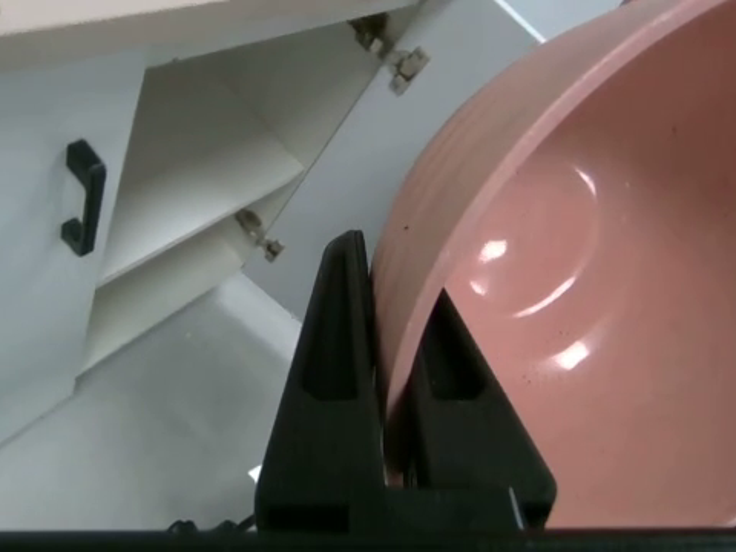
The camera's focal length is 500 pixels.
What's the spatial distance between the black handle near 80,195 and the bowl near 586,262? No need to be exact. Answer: 28 centimeters
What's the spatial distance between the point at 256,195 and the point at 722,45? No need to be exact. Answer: 60 centimeters
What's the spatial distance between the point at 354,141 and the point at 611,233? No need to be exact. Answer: 54 centimeters
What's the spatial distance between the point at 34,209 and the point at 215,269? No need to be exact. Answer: 64 centimeters
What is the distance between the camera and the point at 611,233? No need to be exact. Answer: 17 centimeters
